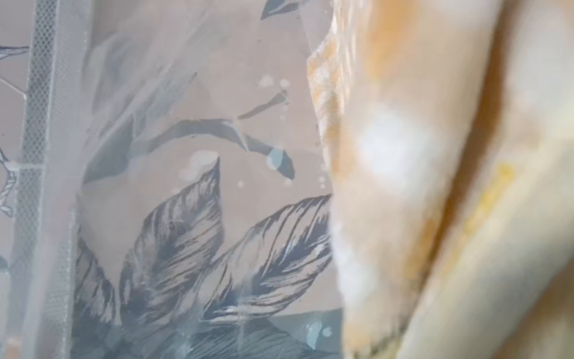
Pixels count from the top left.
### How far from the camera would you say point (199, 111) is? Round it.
around 25 inches

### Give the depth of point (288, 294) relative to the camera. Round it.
around 23 inches

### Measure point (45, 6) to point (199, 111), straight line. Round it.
around 7 inches

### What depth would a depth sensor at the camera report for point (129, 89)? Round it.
around 25 inches

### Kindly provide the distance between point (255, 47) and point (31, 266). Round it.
around 12 inches

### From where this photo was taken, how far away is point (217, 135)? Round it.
around 24 inches

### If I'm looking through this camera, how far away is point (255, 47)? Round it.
around 25 inches

